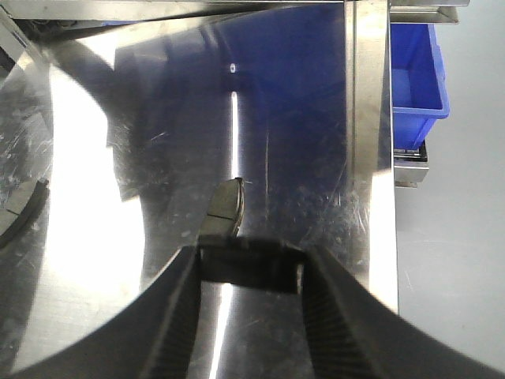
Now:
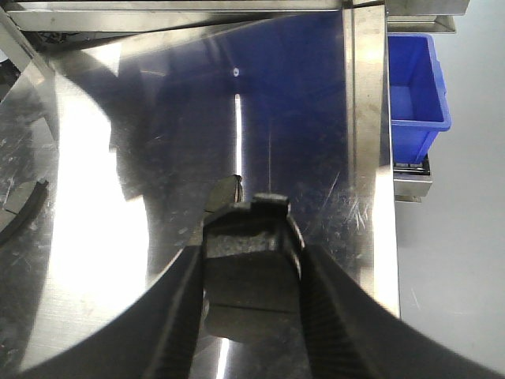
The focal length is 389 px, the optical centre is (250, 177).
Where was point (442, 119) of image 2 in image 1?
[440, 106]
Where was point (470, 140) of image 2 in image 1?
[467, 124]
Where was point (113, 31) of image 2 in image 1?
[108, 20]
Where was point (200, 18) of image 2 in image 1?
[198, 8]
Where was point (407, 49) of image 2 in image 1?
[407, 30]
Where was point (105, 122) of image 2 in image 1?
[102, 118]
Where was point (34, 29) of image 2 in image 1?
[26, 17]
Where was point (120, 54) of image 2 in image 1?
[116, 45]
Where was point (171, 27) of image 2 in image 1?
[168, 16]
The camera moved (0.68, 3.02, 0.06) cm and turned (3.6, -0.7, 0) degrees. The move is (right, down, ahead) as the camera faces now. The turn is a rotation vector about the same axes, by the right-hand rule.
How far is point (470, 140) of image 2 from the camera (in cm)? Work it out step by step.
Match in image 1: (467, 124)
Lens distortion: small
Without the rotation = (467, 124) rotated by (-3.6, 0.7, 0) degrees = (472, 148)
Shift in y = 148 - 140 = 8 px, too small to triangulate
Depth by eye ≈ 141.7 cm
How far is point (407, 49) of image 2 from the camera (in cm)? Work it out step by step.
Match in image 1: (407, 30)
Lens distortion: small
Without the rotation = (407, 30) rotated by (-3.6, 0.7, 0) degrees = (409, 57)
Shift in y = 57 - 49 = 8 px, too small to triangulate
Depth by eye ≈ 126.4 cm
